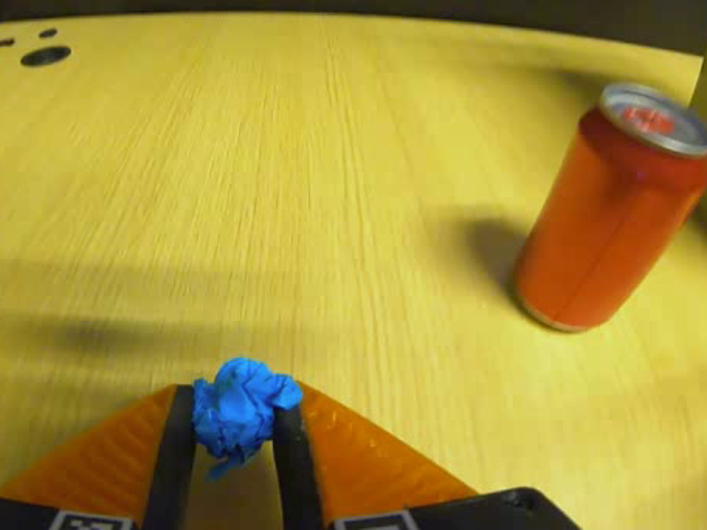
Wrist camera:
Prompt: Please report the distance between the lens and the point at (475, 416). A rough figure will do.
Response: about 204 millimetres

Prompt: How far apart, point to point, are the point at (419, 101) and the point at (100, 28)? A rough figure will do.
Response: about 368 millimetres

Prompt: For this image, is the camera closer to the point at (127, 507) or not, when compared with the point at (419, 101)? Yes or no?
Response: yes

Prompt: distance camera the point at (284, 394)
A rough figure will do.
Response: about 142 millimetres

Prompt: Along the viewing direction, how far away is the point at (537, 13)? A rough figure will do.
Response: about 502 millimetres

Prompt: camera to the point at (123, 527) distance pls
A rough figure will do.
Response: about 69 millimetres

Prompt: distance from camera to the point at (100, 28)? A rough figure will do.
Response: about 439 millimetres

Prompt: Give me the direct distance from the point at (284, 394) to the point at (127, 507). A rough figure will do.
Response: about 67 millimetres

